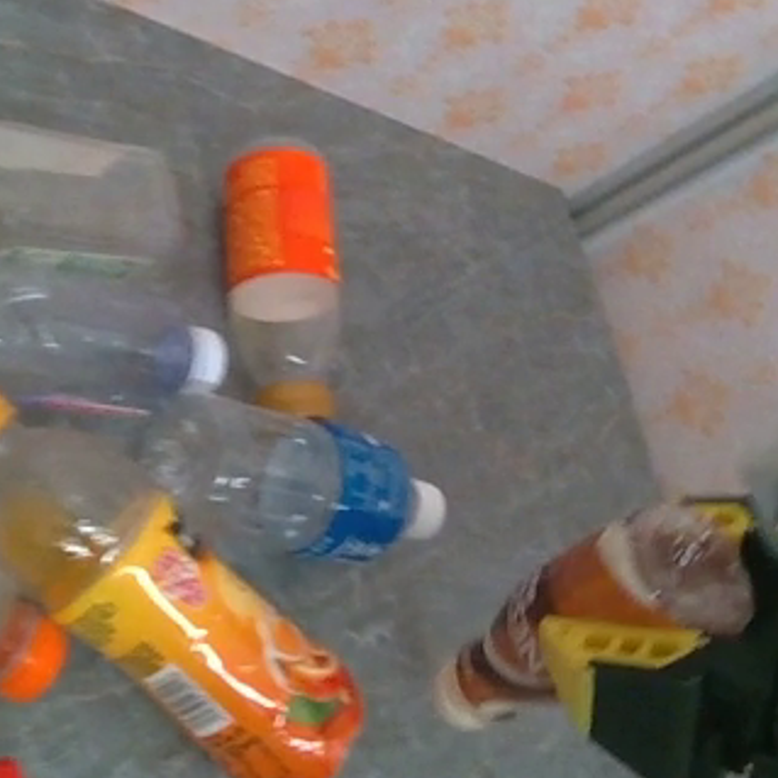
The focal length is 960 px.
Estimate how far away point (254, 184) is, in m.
0.509
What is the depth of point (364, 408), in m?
0.562
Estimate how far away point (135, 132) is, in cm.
53.1
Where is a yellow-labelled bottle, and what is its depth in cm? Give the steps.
Position in the image: (74, 515)
Edge pixels: (90, 643), (188, 541)
Size in the image = √((188 − 90)² + (643 − 541)²) = 141 px
True size ≈ 5.2 cm
Distance = focal length × true size / size in the image = 960 × 5.2 / 141 = 35.4 cm
